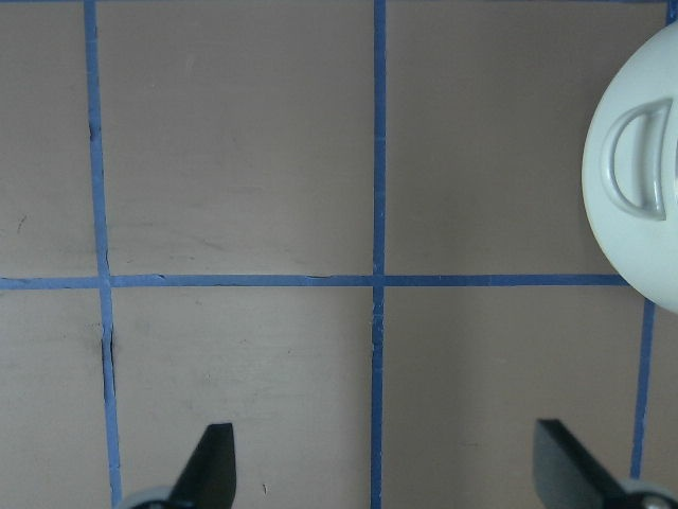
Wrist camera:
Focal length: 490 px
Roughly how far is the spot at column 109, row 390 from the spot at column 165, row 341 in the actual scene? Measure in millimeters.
69 mm.
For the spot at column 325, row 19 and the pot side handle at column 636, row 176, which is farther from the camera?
The spot at column 325, row 19.
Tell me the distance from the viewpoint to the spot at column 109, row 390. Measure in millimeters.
438 mm.
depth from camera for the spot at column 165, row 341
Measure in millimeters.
433 mm.
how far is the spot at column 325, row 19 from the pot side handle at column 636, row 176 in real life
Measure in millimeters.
263 mm.
